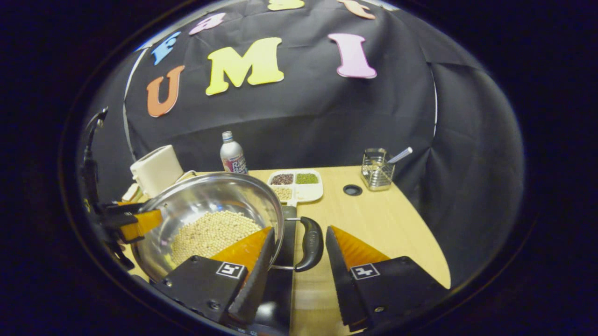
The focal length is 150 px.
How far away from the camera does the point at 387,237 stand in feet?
0.762

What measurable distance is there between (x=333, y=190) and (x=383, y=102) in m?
0.477

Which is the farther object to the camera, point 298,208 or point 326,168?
point 326,168

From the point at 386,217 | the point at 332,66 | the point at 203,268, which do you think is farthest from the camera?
the point at 332,66

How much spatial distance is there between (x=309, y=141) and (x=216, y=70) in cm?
58.3

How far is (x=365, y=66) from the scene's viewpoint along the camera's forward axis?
1.366 ft

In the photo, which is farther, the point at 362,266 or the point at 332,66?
the point at 332,66

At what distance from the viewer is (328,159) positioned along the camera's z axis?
660mm

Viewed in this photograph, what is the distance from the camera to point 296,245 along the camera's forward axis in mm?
235

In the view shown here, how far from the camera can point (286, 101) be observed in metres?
0.540

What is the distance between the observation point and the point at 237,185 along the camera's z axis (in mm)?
246

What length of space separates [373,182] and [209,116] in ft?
2.333

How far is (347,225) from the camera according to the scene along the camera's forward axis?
281 mm

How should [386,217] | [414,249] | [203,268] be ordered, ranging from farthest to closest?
[386,217], [414,249], [203,268]

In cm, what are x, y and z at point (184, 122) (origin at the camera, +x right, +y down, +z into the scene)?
(-57.3, -27.8, 53.3)

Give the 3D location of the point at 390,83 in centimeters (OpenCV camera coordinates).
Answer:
(38.5, -43.0, 45.2)

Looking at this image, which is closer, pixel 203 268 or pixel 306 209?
pixel 203 268

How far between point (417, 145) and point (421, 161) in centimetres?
10.8

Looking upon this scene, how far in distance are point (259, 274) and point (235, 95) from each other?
0.678 meters

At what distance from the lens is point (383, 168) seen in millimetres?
352

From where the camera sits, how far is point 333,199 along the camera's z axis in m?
0.366

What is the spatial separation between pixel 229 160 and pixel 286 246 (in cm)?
28.0

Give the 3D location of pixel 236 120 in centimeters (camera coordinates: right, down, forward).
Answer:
(-28.0, -25.4, 57.4)
